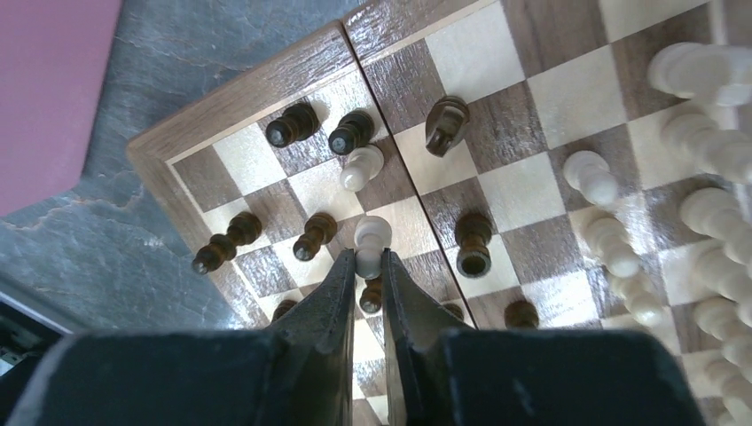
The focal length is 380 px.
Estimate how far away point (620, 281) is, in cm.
16.6
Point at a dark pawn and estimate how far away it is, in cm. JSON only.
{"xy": [293, 128], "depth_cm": 15.6}
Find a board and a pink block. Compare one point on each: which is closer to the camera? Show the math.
Board: at (541, 61), depth: about 14.4 cm
Pink block: at (56, 33), depth: about 17.3 cm
Depths: 14.4 < 17.3
Closer: board
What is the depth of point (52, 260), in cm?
30.3
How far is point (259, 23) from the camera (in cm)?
18.6
